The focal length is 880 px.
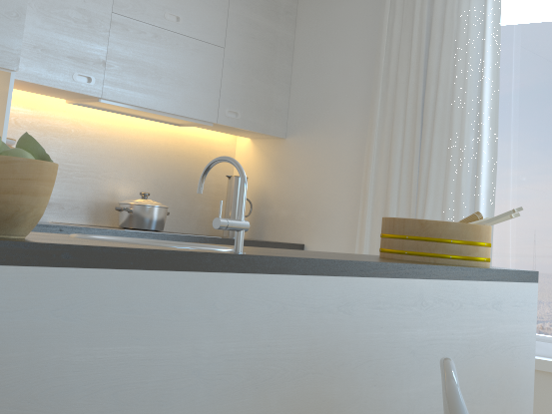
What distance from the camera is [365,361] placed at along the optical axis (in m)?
2.30

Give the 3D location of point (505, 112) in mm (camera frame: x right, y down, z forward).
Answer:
(1159, -477, 4440)

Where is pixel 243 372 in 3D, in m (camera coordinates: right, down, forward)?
(-0.07, 0.35, 1.93)

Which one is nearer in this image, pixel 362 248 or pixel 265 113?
pixel 362 248

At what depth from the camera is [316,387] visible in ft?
7.02

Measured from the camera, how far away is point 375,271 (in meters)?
2.32

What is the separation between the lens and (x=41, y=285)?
59.6 inches

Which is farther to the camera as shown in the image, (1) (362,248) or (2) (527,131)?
(1) (362,248)

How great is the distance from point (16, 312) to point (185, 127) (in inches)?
144

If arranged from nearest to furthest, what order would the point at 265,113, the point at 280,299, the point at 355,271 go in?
the point at 280,299
the point at 355,271
the point at 265,113

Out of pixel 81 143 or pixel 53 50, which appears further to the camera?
pixel 81 143

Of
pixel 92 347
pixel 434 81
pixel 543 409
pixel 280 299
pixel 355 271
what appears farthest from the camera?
pixel 434 81

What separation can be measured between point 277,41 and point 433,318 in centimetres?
287

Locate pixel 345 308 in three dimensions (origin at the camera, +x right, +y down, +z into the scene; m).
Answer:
(0.17, 0.25, 2.22)

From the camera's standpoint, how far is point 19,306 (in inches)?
58.4

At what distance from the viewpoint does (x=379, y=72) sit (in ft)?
15.5

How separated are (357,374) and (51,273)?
99 centimetres

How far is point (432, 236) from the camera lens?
2.93m

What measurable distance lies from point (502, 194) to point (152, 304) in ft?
9.98

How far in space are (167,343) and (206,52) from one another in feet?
10.1

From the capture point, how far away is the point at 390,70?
15.4ft

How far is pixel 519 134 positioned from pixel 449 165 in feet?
1.25

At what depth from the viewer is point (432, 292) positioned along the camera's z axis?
255 centimetres
